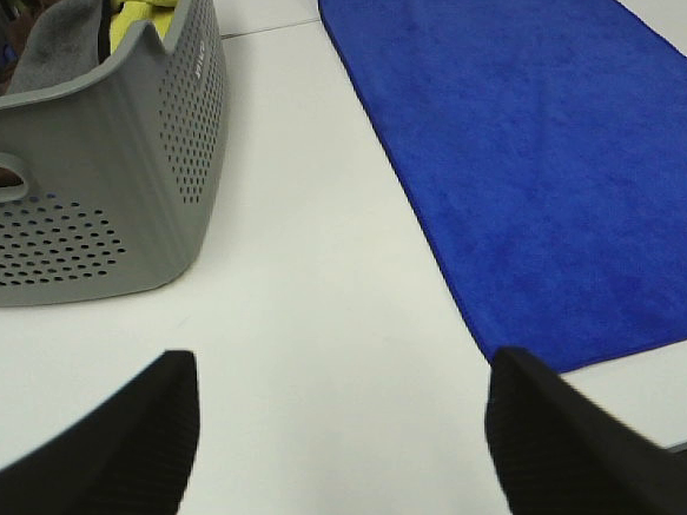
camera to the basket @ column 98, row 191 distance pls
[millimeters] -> Approximately 362 millimeters
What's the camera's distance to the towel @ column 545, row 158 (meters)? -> Approximately 0.52 meters
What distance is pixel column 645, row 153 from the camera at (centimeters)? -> Approximately 52 centimeters
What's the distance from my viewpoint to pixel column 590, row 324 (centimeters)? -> Approximately 42 centimeters
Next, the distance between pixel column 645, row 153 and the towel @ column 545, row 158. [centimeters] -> Approximately 9 centimeters
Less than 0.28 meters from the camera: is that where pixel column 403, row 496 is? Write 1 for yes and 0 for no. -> 0
